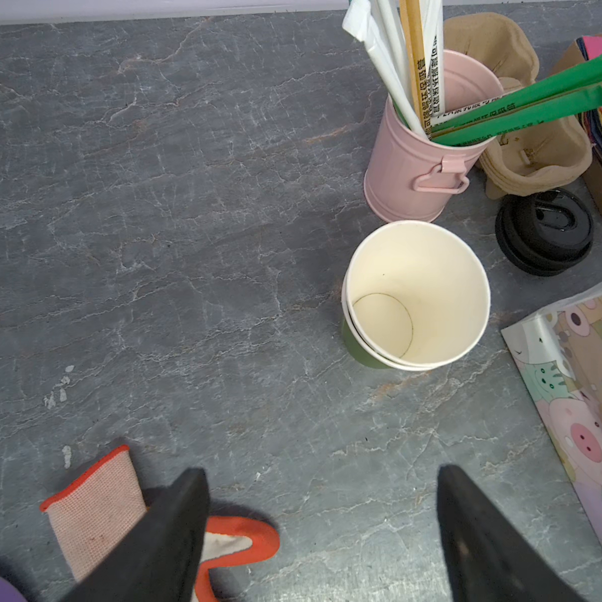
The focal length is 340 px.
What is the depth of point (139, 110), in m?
0.386
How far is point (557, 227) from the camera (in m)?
0.332
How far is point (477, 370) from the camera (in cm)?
32.1
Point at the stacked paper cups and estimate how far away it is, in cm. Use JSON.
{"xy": [412, 296], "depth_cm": 29.1}
